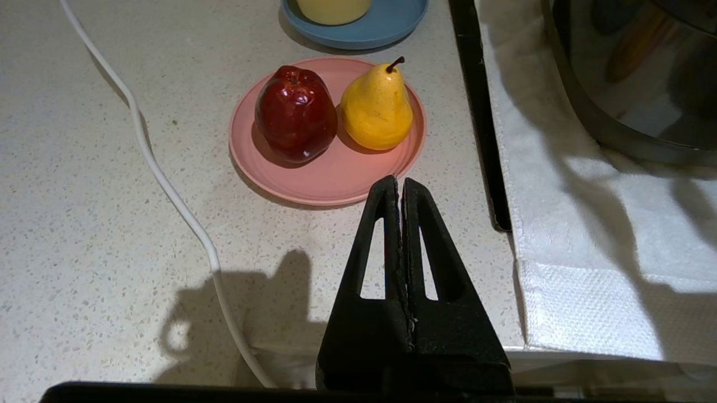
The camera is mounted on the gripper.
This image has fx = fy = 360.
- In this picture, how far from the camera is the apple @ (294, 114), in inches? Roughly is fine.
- Approximately 12 inches.
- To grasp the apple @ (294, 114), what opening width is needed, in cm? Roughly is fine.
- 7 centimeters
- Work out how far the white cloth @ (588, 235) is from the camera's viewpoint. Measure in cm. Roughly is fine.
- It's roughly 31 centimeters from the lens.
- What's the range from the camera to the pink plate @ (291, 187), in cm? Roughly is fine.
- The depth is 34 centimeters.
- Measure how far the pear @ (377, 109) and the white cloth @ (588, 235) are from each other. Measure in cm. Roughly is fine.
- Around 21 centimeters, point to point.
